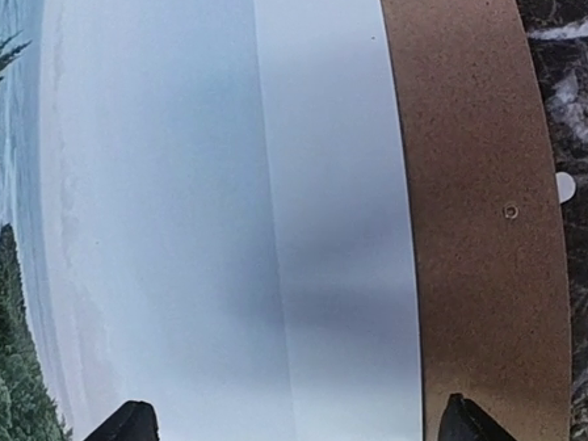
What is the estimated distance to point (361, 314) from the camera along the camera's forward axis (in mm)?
119

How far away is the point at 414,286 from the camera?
114 mm

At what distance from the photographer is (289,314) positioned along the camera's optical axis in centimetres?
12.5

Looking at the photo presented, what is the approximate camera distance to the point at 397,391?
0.116 meters

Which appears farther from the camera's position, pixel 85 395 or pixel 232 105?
pixel 85 395

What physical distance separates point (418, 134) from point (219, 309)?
7.6 cm

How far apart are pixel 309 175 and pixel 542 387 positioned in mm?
87

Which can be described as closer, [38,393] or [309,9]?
[309,9]

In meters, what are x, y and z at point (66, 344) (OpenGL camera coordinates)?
(-0.088, -0.049, -0.154)

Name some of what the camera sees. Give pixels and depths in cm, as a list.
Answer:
- brown board (467, 145): 10.8 cm

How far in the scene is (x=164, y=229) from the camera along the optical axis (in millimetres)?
137

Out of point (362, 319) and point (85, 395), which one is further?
point (85, 395)

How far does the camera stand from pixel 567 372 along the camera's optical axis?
10.0 centimetres

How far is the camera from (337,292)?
12.1 centimetres

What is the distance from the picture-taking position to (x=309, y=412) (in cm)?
12.4

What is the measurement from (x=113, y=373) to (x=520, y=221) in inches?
5.54

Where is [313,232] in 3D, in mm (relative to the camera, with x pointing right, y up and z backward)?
(5, -3, -122)

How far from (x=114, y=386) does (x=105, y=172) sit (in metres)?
0.077
